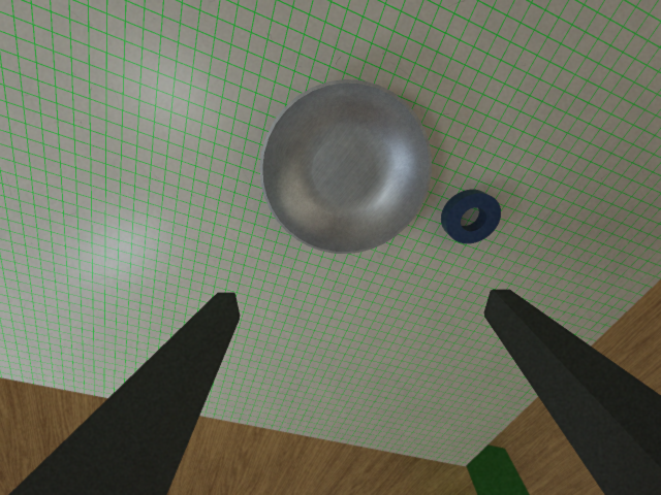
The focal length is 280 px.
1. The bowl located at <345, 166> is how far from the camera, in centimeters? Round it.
Roughly 33 cm.
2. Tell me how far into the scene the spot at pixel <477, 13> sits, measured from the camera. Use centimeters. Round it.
That's 27 cm.
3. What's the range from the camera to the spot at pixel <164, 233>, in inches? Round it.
It's about 15 in away.
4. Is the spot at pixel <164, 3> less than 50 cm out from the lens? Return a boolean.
true
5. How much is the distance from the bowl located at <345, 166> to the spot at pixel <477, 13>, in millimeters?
Just about 193 mm.
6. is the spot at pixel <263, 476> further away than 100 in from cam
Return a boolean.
false
